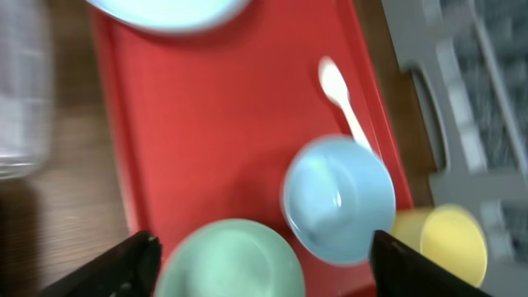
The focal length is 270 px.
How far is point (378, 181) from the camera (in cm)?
28.3
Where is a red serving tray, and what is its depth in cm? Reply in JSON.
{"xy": [219, 104], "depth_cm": 28.9}
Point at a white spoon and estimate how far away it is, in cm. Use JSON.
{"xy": [332, 82], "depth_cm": 32.1}
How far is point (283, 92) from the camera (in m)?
0.312
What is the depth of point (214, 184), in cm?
27.2
